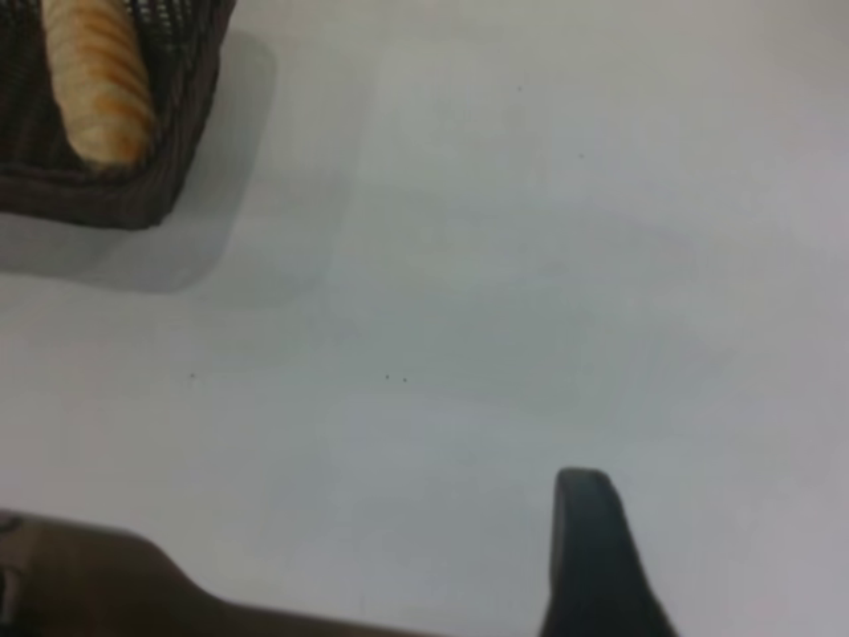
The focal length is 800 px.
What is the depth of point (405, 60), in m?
0.547
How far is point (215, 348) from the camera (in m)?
0.452
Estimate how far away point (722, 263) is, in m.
0.486
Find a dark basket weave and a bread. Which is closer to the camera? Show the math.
Dark basket weave: at (45, 182), depth ≈ 38.2 cm
Bread: at (98, 73), depth ≈ 43.2 cm
Comparison: 38.2 < 43.2
Closer to the camera: dark basket weave
